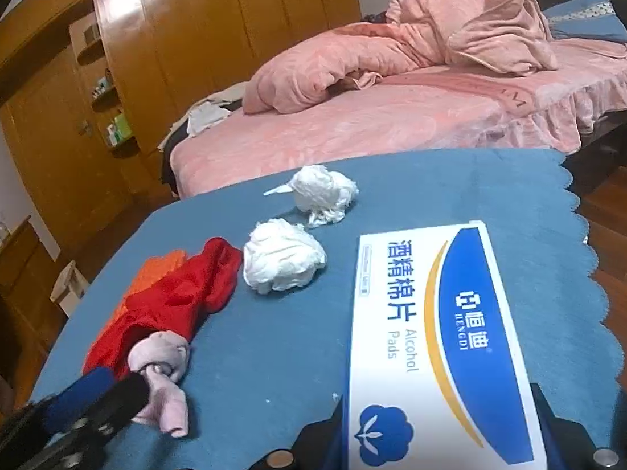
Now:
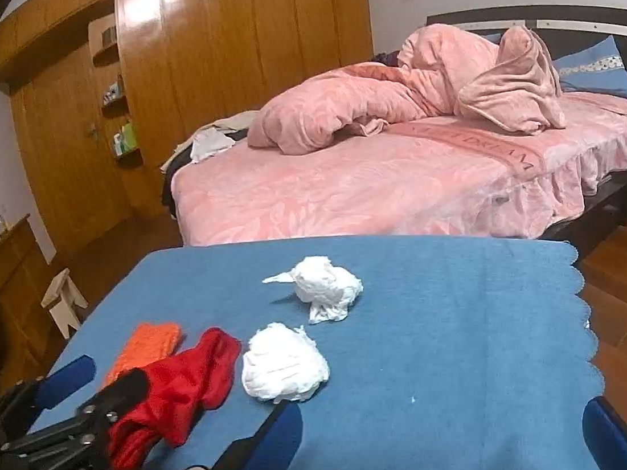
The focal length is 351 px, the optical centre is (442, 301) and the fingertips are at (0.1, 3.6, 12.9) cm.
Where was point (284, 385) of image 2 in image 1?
[281, 266]
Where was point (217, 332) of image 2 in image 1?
[220, 241]
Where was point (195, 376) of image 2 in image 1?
[198, 278]
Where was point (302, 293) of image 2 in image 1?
[300, 199]
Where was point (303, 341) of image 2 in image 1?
[301, 231]
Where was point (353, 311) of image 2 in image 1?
[350, 214]
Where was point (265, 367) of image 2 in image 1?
[263, 250]
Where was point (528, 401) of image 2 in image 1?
[521, 270]
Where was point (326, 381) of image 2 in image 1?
[323, 267]
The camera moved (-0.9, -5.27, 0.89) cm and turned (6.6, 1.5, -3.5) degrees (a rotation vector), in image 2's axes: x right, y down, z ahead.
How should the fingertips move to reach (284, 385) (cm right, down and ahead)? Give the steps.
Match in image 1: (281, 266)
Lens distortion: too large to triangulate
Depth by eye ≈ 18.4 cm
Right of the camera ≈ -9.1 cm
Down from the camera ≈ 4.8 cm
From the fingertips = (right, down, depth) - fingertips = (-9.1, 4.8, 18.4) - (0.1, 3.6, 12.9) = (-9.2, 1.2, 5.5) cm
Between the fingers? no
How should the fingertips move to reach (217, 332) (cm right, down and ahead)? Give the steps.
Match in image 1: (220, 241)
Lens distortion: too large to triangulate
Depth by eye ≈ 21.6 cm
Right of the camera ≈ -16.3 cm
Down from the camera ≈ 2.2 cm
From the fingertips = (right, down, depth) - fingertips = (-16.3, 2.2, 21.6) - (0.1, 3.6, 12.9) = (-16.4, -1.4, 8.7) cm
Between the fingers? no
